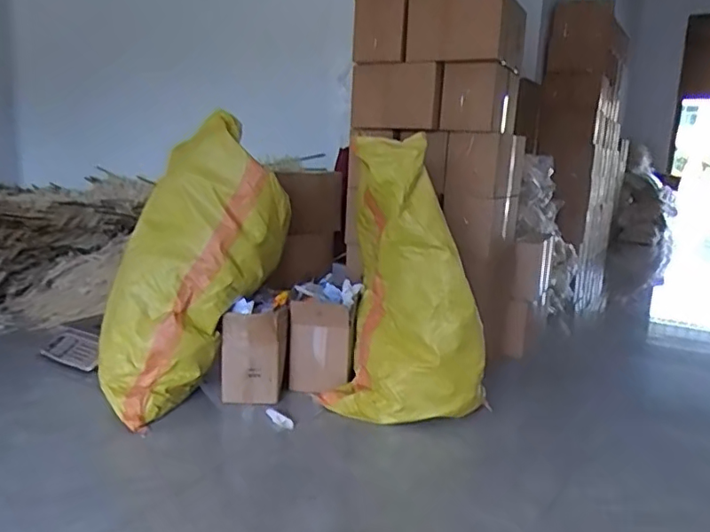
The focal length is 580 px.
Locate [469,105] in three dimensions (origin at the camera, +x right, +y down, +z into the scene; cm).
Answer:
(35.2, -49.1, 177.7)

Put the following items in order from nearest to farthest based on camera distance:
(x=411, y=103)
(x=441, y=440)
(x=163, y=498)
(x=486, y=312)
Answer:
1. (x=163, y=498)
2. (x=441, y=440)
3. (x=411, y=103)
4. (x=486, y=312)

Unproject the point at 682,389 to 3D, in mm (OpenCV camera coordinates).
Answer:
(1378, 522, 2446)

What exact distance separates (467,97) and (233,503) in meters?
1.322

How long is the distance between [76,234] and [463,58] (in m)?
1.886

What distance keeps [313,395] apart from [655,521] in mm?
991

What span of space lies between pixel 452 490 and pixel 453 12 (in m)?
1.317

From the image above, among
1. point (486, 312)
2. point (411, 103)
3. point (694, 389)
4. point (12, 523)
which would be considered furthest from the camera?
point (694, 389)

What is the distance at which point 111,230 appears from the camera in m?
2.678

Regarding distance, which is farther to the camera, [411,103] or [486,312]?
[486,312]

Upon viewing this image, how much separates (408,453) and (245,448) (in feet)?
1.517

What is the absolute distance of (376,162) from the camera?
1515 mm

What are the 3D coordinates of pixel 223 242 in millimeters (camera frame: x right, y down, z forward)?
(-370, -66, 1628)

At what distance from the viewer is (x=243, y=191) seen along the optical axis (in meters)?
1.625

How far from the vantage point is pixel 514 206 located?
199.0 cm

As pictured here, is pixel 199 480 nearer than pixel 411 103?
Yes

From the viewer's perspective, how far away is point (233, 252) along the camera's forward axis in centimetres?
167.1

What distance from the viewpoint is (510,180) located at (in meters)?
1.917

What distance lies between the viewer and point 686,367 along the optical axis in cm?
245.8

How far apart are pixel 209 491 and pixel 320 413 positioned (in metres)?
0.417

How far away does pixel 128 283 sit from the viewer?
1.617 meters

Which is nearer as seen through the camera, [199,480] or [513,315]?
[199,480]

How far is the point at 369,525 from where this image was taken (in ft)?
4.346
